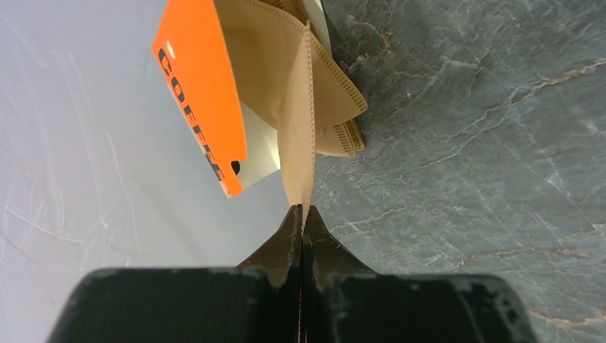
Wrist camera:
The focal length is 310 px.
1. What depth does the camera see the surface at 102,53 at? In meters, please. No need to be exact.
0.28 meters
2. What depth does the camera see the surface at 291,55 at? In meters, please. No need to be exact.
0.17 meters
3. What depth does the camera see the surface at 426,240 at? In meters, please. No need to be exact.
0.20 meters
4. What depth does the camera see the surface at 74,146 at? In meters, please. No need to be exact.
0.26 meters
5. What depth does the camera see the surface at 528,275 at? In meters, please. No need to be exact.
0.16 meters
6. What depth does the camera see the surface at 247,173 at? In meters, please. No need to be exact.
0.25 meters
